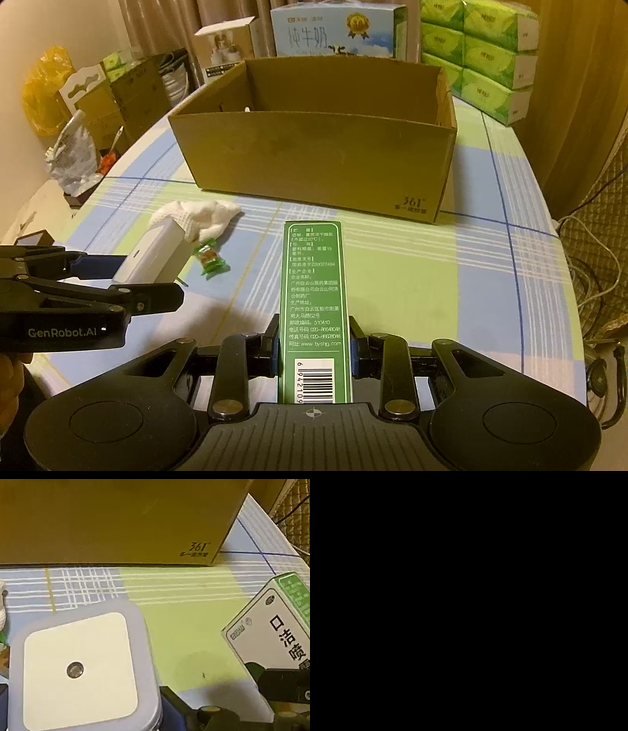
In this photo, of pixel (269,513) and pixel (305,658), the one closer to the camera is pixel (305,658).
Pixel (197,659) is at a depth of 32 centimetres.
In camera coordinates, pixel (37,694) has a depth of 13 centimetres.
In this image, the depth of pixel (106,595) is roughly 34 centimetres.
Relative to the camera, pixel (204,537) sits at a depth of 38 centimetres.
